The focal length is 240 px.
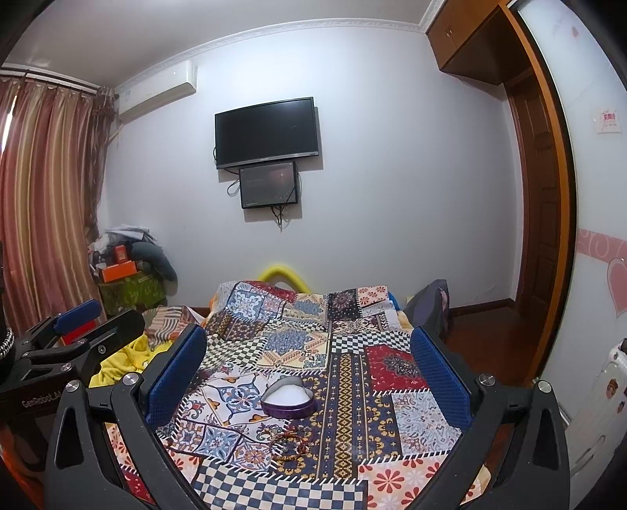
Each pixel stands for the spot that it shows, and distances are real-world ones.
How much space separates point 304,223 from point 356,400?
4.512 ft

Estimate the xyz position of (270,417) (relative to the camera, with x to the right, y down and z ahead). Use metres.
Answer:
(-0.064, 0.289, 0.375)

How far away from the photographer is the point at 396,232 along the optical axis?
5.299 ft

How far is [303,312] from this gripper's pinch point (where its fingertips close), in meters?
0.822

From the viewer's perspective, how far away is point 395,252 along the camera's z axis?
164.8 cm

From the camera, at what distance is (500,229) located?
1.520m

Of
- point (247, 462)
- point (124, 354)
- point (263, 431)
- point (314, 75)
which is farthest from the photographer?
point (314, 75)

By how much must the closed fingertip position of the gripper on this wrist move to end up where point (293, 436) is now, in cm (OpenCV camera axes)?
(-2.0, 25.3, 19.2)

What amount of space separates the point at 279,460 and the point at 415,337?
0.316m

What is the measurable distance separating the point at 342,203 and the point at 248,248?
2.428ft

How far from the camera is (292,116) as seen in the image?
1438mm

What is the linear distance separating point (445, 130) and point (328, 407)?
190.6 centimetres

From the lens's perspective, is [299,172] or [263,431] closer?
[263,431]

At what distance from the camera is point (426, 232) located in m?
1.594

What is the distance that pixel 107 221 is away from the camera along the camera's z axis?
1.785 m

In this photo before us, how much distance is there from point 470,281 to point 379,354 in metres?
1.601

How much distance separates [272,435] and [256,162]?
61.80 inches

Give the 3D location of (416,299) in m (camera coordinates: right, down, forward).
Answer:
(0.778, 0.280, 1.562)

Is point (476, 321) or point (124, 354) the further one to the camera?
point (476, 321)

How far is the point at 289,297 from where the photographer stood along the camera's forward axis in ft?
3.455

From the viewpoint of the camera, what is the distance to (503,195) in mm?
1453

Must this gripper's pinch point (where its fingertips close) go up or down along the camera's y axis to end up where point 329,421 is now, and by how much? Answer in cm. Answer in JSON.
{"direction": "down", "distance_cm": 23.8}

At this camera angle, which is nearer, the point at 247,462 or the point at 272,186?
the point at 247,462

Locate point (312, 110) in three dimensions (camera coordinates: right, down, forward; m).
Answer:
(0.051, -1.012, 1.417)

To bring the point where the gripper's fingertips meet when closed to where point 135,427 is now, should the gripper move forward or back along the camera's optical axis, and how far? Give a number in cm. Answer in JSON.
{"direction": "back", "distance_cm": 8.6}

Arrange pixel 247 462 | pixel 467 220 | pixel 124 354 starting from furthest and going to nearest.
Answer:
pixel 467 220 → pixel 124 354 → pixel 247 462

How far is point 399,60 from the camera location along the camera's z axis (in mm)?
1309
